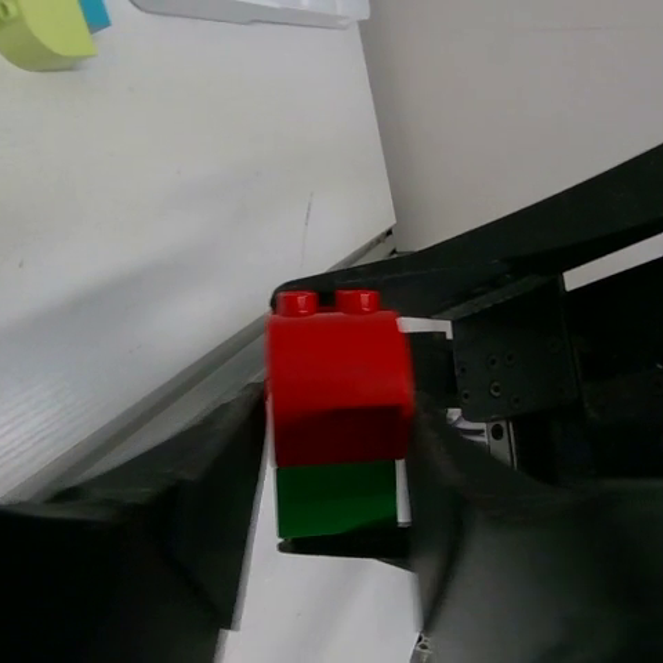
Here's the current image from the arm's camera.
Longest visible extent of the small green brick?
28 millimetres
What depth would a depth sensor at the camera report for the small green brick?
128 millimetres
